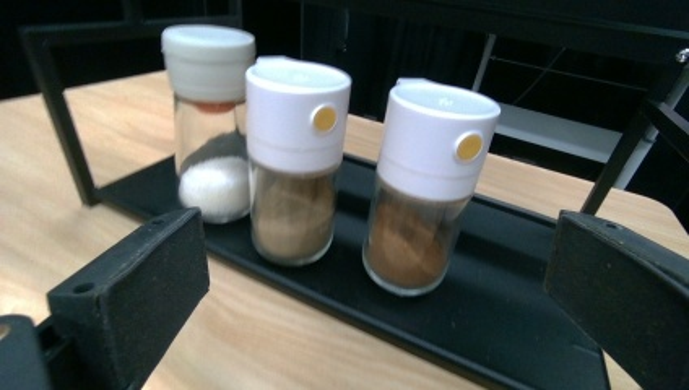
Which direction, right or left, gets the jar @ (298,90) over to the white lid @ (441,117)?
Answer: right
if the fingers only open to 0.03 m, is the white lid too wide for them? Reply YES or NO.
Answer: YES
